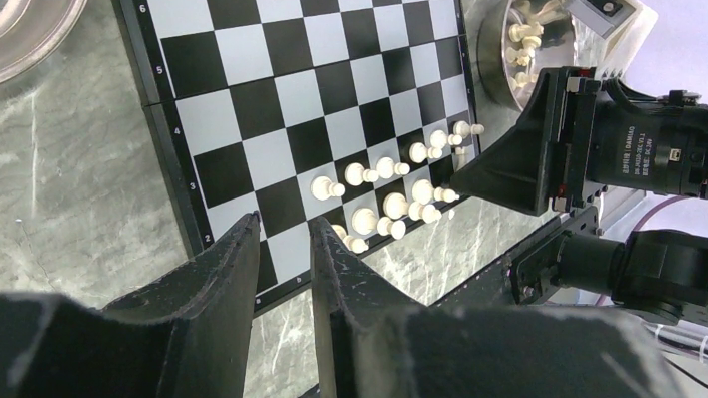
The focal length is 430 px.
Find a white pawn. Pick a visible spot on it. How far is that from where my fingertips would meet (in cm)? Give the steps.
Where the fingertips would meet: pixel (283, 223), depth ≈ 14.9 cm
White pawn: pixel (325, 188), depth ≈ 29.3 cm
Forward = object depth - fingertip depth = 29.3 - 14.9 = 14.4 cm
Right of the fingertips ≈ 2.2 cm
Down from the fingertips ≈ -0.6 cm
Straight-line distance = √(forward² + right² + down²) = √(14.4² + 2.2² + (-0.6)²) = 14.6 cm
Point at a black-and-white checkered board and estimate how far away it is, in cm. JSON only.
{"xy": [301, 49], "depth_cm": 27.7}
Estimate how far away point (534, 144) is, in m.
0.299
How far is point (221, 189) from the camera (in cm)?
25.3
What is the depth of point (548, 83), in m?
0.282
